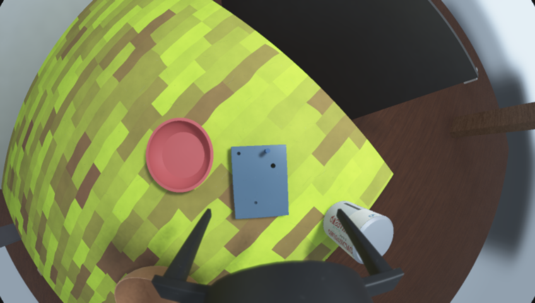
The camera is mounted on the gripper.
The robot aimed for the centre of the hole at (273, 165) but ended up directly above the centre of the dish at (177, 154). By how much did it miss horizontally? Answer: 0.15 m.
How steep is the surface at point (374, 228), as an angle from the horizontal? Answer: 0°.
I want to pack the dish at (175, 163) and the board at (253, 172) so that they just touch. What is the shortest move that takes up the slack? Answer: 0.03 m.
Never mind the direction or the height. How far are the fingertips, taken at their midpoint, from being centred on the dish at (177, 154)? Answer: 0.13 m.
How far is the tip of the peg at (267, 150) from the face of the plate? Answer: 0.02 m.
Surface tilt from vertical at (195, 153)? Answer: 90°.
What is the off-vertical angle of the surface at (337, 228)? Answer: 0°.
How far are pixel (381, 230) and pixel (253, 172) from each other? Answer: 0.20 m.
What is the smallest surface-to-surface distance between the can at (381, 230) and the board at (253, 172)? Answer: 0.07 m.
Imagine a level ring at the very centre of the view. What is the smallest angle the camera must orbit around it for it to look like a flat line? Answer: 83°.
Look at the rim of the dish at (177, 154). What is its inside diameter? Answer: 0.10 m.
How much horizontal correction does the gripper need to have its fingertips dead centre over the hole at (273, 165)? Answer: 0.04 m.
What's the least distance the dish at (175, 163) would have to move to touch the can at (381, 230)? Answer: 0.20 m.
